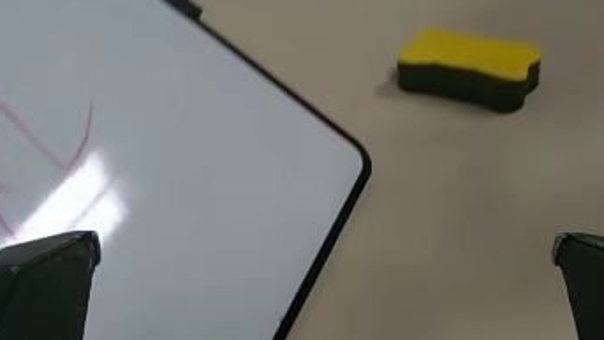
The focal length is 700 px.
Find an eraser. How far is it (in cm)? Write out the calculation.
Location: (467, 67)
Edge pixels: (463, 101), (473, 35)
Span in the image = √((473 - 463)² + (101 - 35)²) = 67 px
Real span ≈ 4.1 cm
Depth = focal length · real span / span in the image = 700 · 4.1 / 67 = 42.8 cm
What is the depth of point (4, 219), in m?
0.290
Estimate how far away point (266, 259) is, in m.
0.335
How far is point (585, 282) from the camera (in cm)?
9.7
